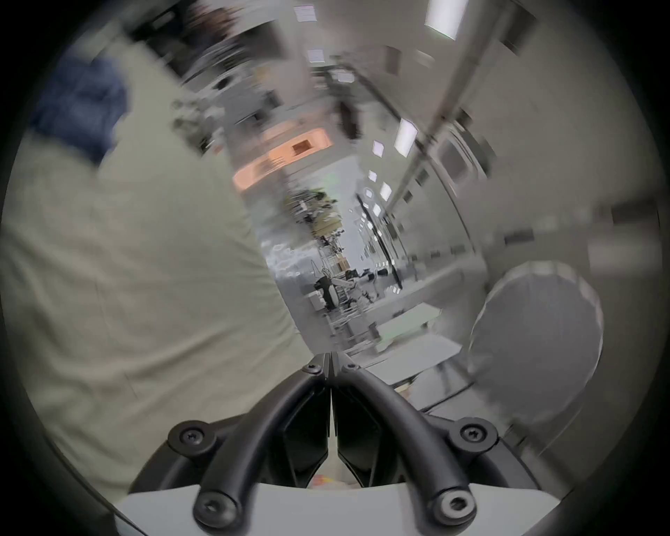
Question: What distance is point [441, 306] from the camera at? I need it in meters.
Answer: Around 5.586 meters.

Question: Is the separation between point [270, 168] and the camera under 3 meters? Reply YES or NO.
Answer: NO.

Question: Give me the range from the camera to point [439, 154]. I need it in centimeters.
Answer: Around 291.1 centimeters.

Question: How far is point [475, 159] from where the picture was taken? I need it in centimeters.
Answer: Around 220.0 centimeters.

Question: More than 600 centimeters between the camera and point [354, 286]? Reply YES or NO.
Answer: NO.

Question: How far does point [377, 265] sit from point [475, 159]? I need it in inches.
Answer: Around 210.0 inches.

